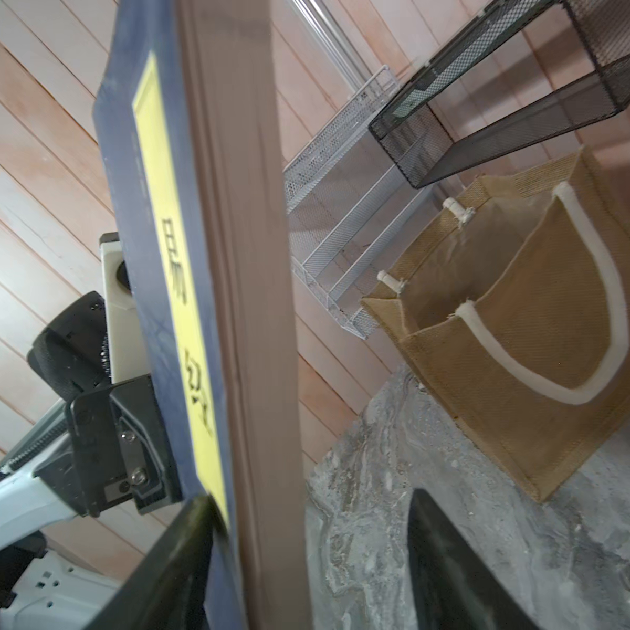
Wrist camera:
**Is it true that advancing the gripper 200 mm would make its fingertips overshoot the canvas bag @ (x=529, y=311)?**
Nope

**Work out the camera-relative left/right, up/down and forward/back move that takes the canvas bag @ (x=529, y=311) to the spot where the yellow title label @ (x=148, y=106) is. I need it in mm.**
249 mm left, 39 mm up and 280 mm back

